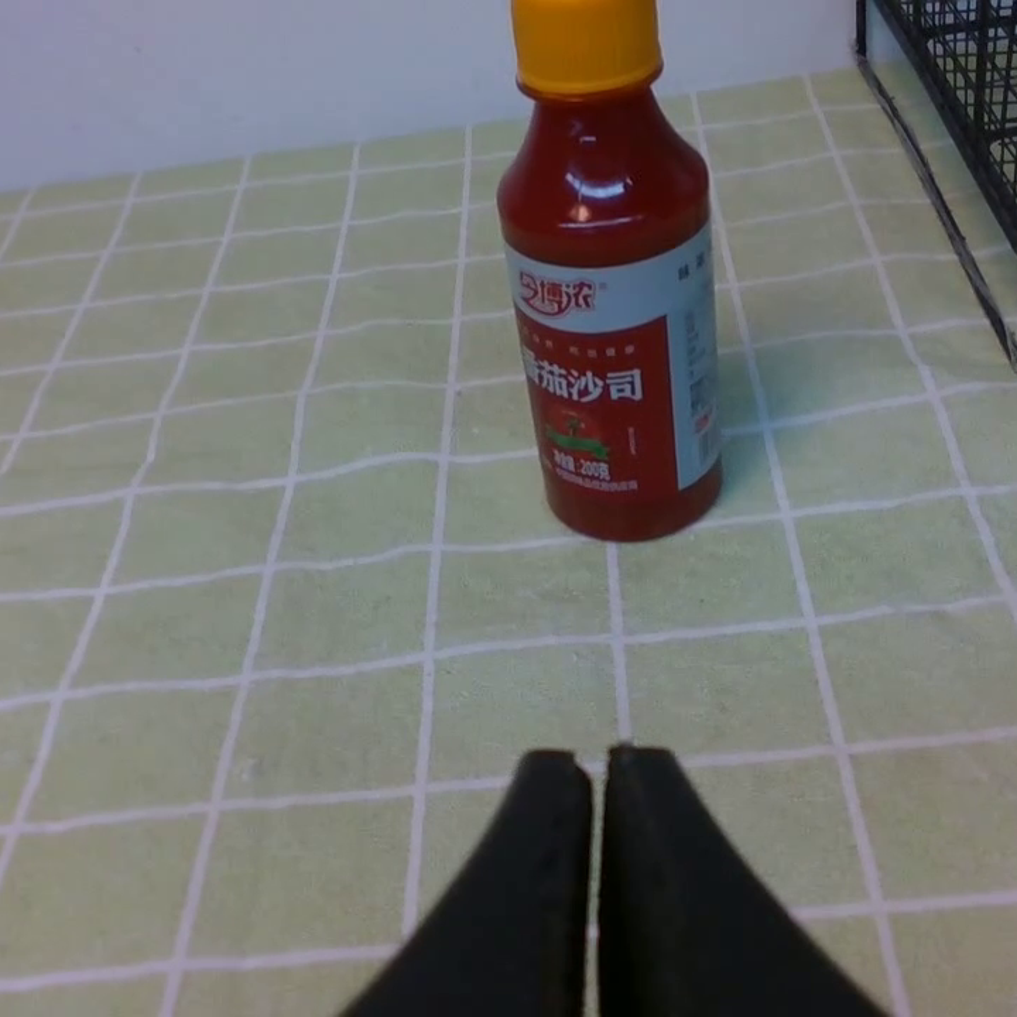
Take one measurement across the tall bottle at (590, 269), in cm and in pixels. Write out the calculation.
True span ~ 4.9 cm
Edge pixels: (510, 274), (713, 262)
Apparent span = sqrt((713 - 510)**2 + (274 - 262)**2) = 203 px
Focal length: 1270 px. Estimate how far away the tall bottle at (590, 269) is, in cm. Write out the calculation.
Distance = focal length * true span / apparent span = 1270 * 4.9 / 203 = 30.7 cm
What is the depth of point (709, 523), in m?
0.350
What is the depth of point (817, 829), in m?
0.274
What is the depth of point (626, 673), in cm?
31.3
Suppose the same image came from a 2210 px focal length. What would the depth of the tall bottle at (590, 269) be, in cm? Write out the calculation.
Distance = focal length * true span / apparent span = 2210 * 4.9 / 203 = 53.3 cm
